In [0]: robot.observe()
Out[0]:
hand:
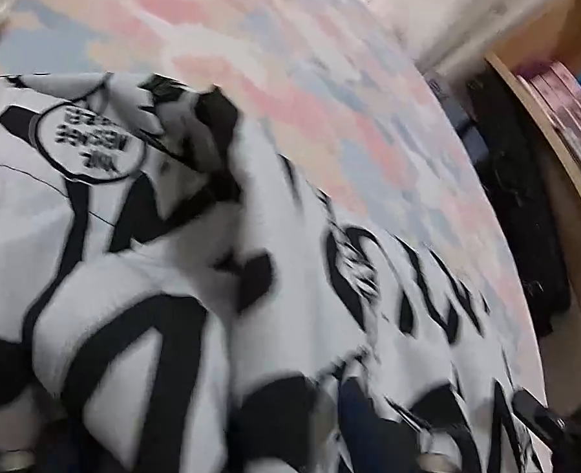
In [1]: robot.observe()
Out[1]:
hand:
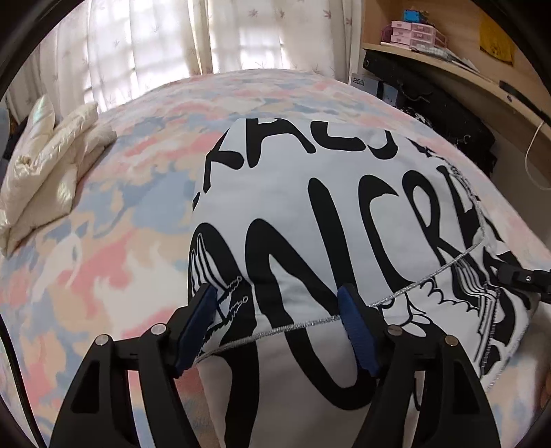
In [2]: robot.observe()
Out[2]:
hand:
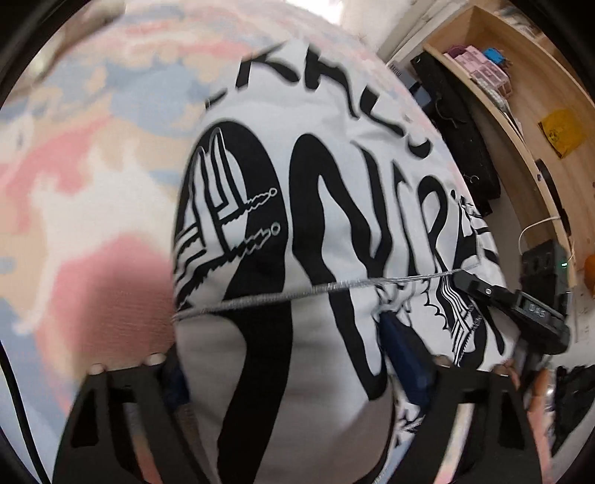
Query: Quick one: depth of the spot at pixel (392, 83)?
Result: 482 millimetres
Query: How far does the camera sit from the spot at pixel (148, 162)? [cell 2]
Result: 123 millimetres
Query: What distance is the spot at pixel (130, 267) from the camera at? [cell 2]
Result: 100 millimetres
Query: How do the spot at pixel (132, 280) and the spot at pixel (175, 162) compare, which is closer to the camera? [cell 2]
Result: the spot at pixel (132, 280)
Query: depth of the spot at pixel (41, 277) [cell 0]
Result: 105 millimetres
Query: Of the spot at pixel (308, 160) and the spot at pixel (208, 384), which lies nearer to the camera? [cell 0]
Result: the spot at pixel (208, 384)
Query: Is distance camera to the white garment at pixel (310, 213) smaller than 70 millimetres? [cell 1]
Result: nope
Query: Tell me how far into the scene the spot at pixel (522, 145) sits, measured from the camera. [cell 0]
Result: 996 millimetres
